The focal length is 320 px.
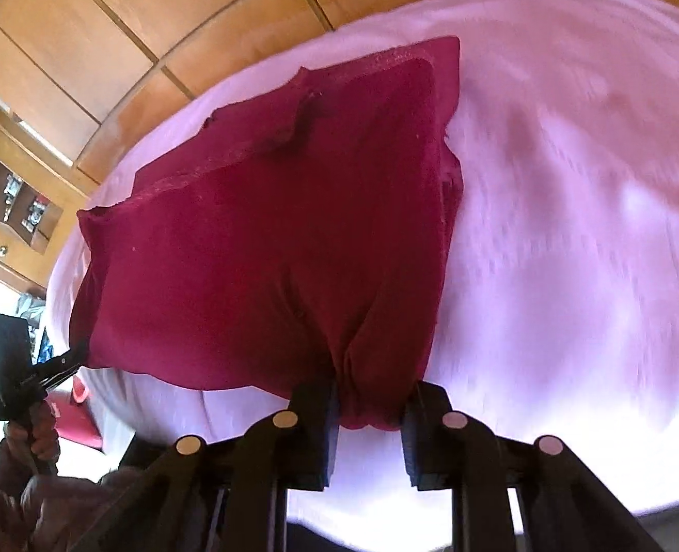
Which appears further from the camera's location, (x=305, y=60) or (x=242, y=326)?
(x=305, y=60)

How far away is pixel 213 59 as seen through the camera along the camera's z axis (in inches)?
20.87

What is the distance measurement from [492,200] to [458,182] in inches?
0.89

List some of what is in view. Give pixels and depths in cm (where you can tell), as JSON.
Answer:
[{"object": "garment", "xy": [273, 247]}, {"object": "pink sheet", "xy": [599, 196], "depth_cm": 12.6}]

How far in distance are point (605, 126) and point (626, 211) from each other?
7.4cm

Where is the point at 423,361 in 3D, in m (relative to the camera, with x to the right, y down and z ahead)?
(0.029, 0.029, 0.105)

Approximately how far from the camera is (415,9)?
1.051 ft

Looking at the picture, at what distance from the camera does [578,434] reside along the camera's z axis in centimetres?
9.6

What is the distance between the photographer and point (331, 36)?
38.0cm

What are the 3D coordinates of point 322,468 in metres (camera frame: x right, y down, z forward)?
(-0.004, 0.044, 0.064)

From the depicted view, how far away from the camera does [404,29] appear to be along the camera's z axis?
0.970 feet

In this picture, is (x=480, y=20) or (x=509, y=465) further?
(x=480, y=20)

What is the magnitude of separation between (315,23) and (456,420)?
61.3 centimetres

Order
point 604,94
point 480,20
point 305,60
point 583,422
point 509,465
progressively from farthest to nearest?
point 305,60 → point 480,20 → point 604,94 → point 583,422 → point 509,465

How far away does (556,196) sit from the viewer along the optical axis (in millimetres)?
139

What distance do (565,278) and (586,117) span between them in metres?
0.13

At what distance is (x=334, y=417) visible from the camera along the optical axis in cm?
8.4

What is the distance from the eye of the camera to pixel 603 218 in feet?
0.40
